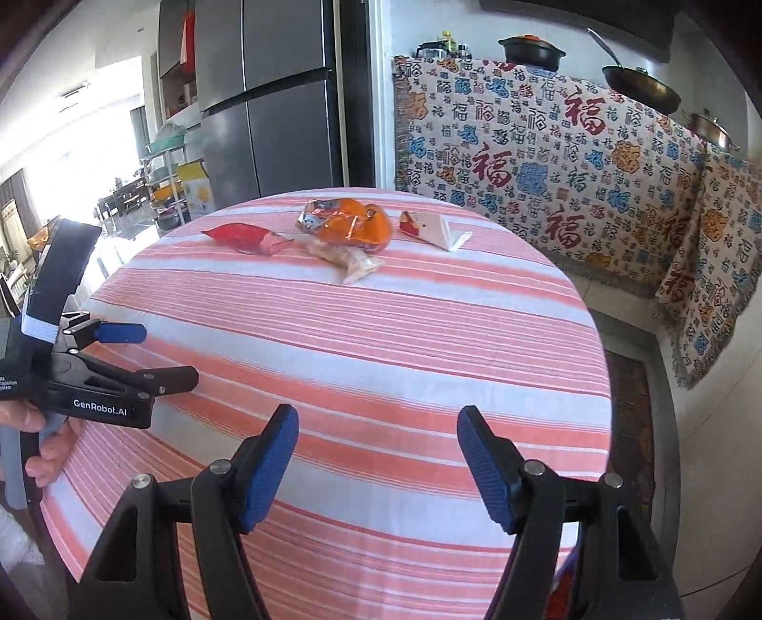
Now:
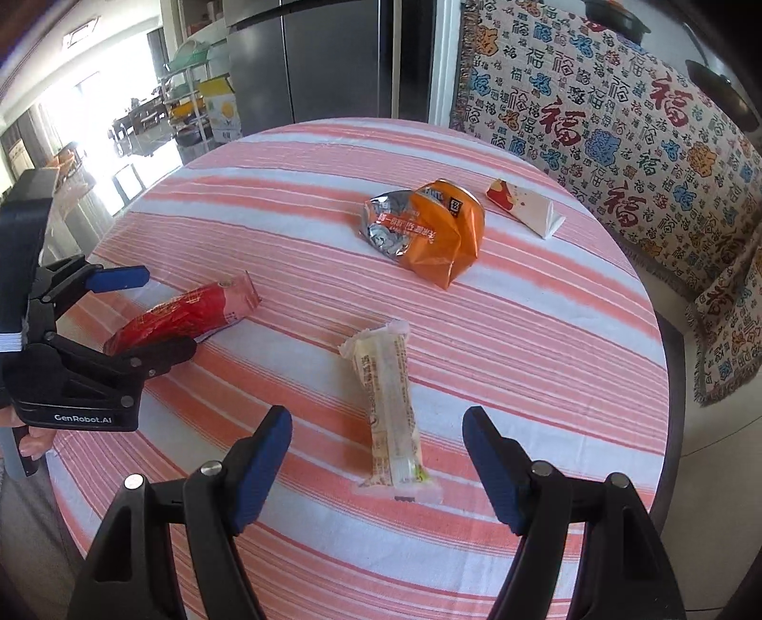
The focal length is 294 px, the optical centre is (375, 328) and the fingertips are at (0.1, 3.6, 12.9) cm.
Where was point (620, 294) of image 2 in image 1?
[530, 278]
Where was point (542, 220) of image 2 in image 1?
[441, 233]
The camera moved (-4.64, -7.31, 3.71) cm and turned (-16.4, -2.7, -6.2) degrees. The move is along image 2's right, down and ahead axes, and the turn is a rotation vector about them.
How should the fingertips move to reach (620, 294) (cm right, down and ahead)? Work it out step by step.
Match in image 1: (530, 278)
Lens distortion: large, but it mostly cancels out here
Corrected for the turn = (530, 278) rotated by (16.4, 2.7, 6.2) degrees = (573, 202)
Disparity in y = 202 - 294 = -92 px
Pixels from centre = 202 - 328 = -126 px
Depth = (focal length · move down - pixels from centre · move ahead) / disparity = (294 · (-7.31) - (-126) · 3.71) / (-92) = (-2149.14 - (-467.46)) / (-92) = -1681.68 / (-92) = 18.3 cm
Right of the camera ≈ 20.8 cm
Down from the camera ≈ -2.9 cm
From the fingertips = (right, down, depth) - fingertips = (20.8, -2.9, 18.3) - (0.1, 3.6, 12.9) = (20.7, -6.5, 5.4) cm
Between the fingers? no
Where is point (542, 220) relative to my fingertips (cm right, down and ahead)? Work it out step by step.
Match in image 1: (441, 233)
Lens distortion: too large to triangulate
Depth ≈ 20.1 cm
Right of the camera ≈ 13.7 cm
Down from the camera ≈ -8.9 cm
From the fingertips = (right, down, depth) - fingertips = (13.7, -8.9, 20.1) - (0.1, 3.6, 12.9) = (13.6, -12.5, 7.2) cm
Between the fingers? no
